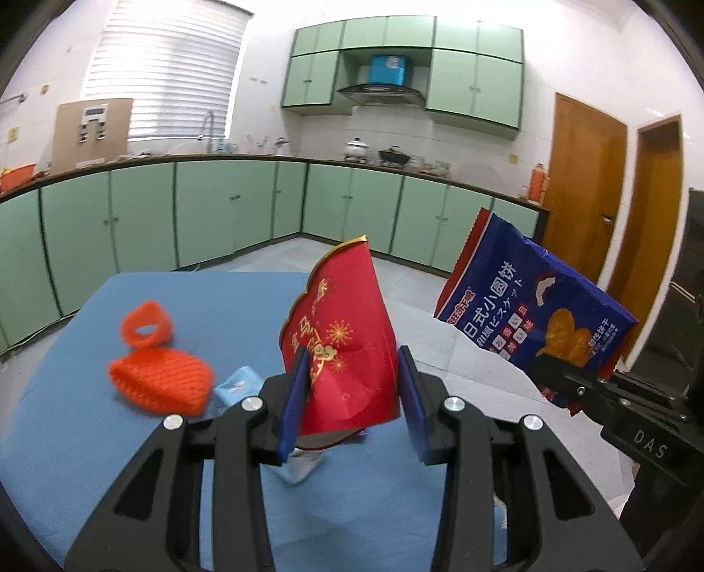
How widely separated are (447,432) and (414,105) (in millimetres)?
2803

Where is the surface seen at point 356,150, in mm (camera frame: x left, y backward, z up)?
(-19, -2275, 1277)

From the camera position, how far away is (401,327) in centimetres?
135.5

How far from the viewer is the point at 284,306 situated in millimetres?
418

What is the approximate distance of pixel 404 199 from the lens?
2.041 metres

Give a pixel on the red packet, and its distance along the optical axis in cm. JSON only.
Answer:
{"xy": [343, 343], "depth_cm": 10.5}

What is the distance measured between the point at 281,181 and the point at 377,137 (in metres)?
1.111

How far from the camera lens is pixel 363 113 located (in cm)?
240.6

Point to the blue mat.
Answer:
[88,419]

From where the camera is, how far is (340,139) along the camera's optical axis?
260.3cm

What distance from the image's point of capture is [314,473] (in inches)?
7.23

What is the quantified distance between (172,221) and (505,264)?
5.614 ft

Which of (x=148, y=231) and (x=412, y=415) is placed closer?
(x=412, y=415)

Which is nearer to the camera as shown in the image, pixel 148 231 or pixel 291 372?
pixel 291 372

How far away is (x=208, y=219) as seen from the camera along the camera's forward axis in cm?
156.5

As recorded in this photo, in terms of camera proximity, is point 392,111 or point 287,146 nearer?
point 392,111

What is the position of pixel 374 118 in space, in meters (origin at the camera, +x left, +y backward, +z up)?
(-0.210, -2.375, 1.749)

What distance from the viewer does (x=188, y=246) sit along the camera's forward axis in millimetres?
1493

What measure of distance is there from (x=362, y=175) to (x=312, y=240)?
789 millimetres
